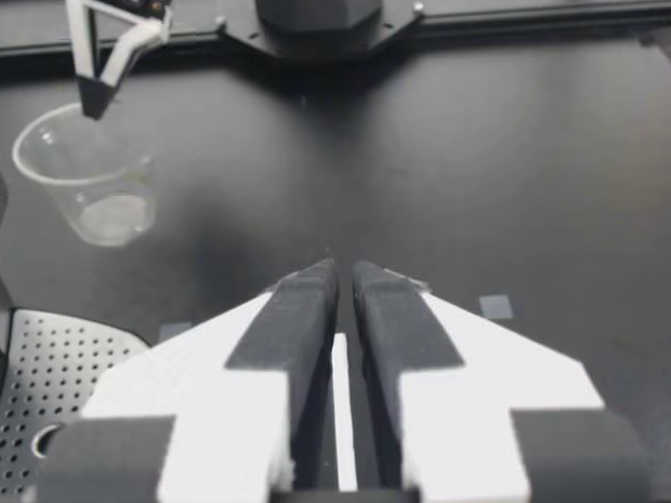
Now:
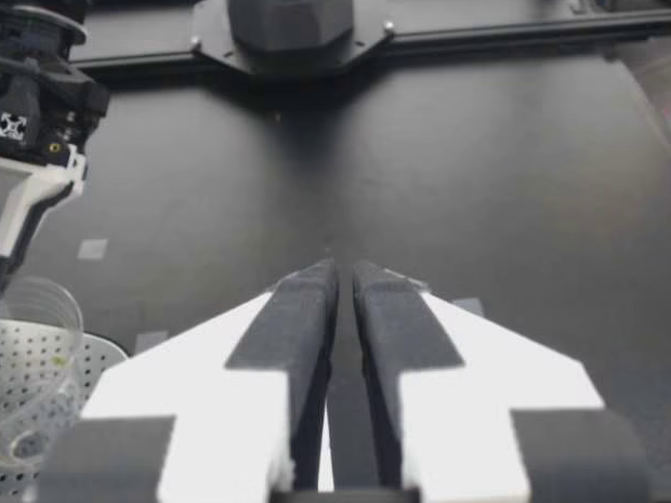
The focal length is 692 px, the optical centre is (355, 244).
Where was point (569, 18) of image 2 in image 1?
[605, 1]
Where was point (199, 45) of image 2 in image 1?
[224, 26]
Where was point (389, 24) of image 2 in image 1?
[418, 5]
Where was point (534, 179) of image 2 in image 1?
[565, 171]
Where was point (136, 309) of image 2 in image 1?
[160, 300]
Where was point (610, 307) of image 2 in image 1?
[641, 308]
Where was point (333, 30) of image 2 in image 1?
[361, 12]
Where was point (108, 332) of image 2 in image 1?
[131, 325]
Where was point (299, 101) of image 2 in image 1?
[325, 85]
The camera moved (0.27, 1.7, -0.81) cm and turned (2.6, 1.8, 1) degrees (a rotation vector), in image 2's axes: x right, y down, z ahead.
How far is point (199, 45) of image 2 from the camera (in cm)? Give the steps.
Match in image 1: (224, 26)
Lens distortion: small
With the camera's turn undone = (224, 26) rotated by (-2.6, -1.8, -1) degrees = (200, 61)
Disparity in y = 61 - 45 = 16 px
Pixels from centre = 61 - 244 = -183 px
Depth = (focal length · move down - pixels from centre · move ahead) / disparity = (692 · 1.7 - (-183) · (-0.81)) / 16 = (1176.4 - 148.23) / 16 = 1028.17 / 16 = 64.3 cm
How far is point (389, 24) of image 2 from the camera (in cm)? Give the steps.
Match in image 1: (418, 5)
Lens distortion: small
With the camera's turn undone = (418, 5) rotated by (-2.6, -1.8, -1) degrees = (392, 39)
Disparity in y = 39 - 24 = 15 px
Pixels from centre = 39 - 244 = -205 px
Depth = (focal length · move down - pixels from centre · move ahead) / disparity = (692 · 1.7 - (-205) · (-0.81)) / 15 = (1176.4 - 166.05) / 15 = 1010.35 / 15 = 67.4 cm
